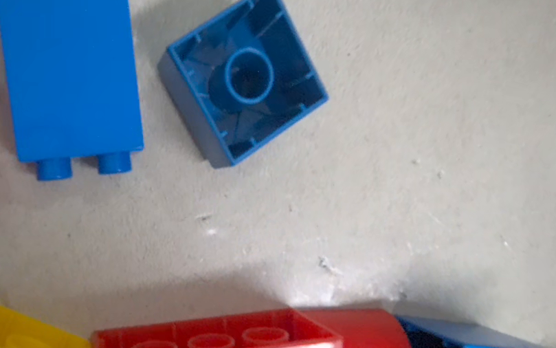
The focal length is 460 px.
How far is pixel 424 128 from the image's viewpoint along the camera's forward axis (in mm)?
170

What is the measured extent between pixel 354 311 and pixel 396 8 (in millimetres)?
93

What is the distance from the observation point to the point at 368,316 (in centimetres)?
15.2

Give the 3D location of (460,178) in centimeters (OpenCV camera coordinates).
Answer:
(6.1, 0.3, 17.5)

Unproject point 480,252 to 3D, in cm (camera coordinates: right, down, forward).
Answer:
(7.0, 2.8, 17.8)

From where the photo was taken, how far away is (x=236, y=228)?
0.143m

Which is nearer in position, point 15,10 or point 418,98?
point 15,10

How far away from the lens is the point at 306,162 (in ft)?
0.501

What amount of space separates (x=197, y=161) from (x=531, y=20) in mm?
129

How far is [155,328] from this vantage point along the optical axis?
0.425 feet

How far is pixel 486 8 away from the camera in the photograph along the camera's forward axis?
7.12 inches

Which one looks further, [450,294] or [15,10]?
[450,294]

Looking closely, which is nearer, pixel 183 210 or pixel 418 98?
pixel 183 210

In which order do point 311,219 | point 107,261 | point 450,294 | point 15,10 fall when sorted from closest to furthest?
point 15,10, point 107,261, point 311,219, point 450,294

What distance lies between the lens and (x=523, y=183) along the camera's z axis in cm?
18.6

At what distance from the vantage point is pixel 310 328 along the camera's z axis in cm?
13.4

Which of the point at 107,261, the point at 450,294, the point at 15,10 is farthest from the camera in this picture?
the point at 450,294

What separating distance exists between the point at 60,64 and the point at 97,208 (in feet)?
0.124

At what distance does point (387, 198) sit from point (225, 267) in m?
0.060

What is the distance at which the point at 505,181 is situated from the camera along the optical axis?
0.183 meters

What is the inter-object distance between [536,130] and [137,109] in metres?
0.145

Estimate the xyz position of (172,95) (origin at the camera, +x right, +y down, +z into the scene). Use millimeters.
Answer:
(-31, -20, 132)

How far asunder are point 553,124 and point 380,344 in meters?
0.105
